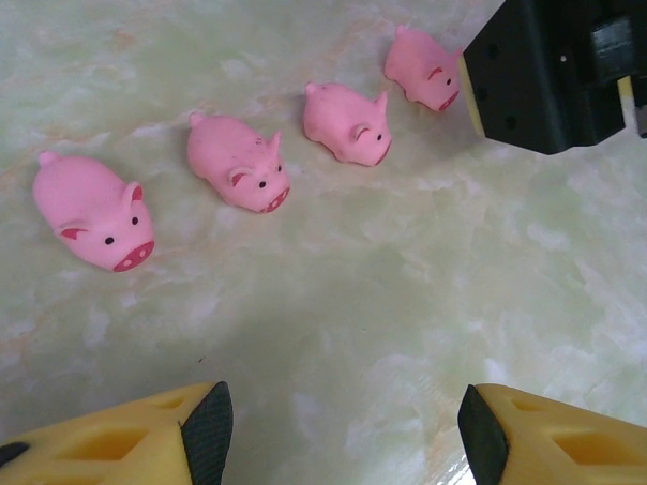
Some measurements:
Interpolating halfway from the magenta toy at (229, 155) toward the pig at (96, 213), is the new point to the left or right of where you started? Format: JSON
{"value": "left"}
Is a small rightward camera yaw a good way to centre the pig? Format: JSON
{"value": "no"}
